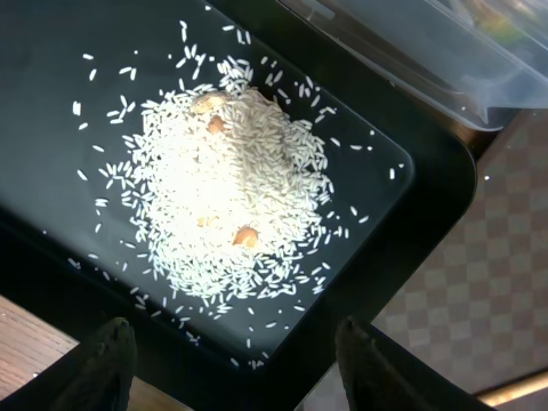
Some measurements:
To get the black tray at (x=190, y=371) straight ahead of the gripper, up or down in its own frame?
down
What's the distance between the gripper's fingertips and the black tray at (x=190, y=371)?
roughly 6 in
